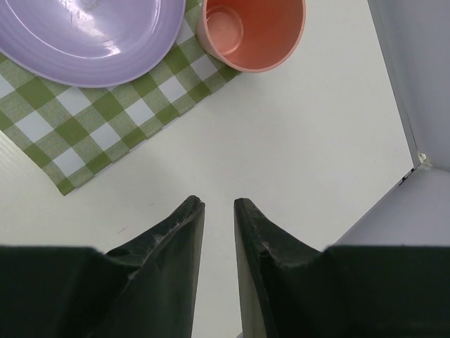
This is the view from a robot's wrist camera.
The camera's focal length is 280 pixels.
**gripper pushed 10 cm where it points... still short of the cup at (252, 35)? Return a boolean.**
true

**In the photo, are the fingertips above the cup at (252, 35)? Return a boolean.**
false

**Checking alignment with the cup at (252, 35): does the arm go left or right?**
right

